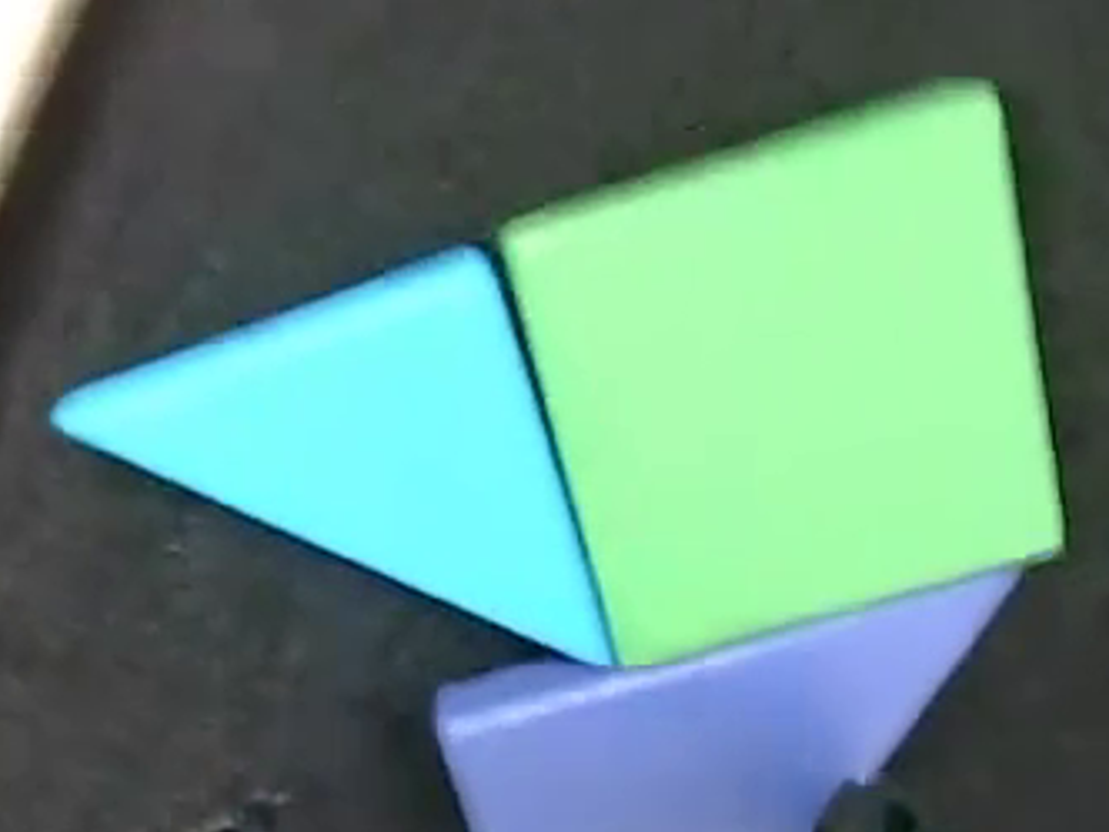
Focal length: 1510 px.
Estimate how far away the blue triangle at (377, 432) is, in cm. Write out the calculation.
Real size ≈ 2.5 cm
Opposite edges: (327, 548), (457, 248)
Apparent size = √((457 − 327)² + (548 − 248)²) = 327 px
Depth = focal length × real size / apparent size = 1510 × 2.5 / 327 = 11.5 cm
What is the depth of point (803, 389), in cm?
11.3
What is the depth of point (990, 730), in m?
0.135
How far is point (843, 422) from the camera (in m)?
0.115
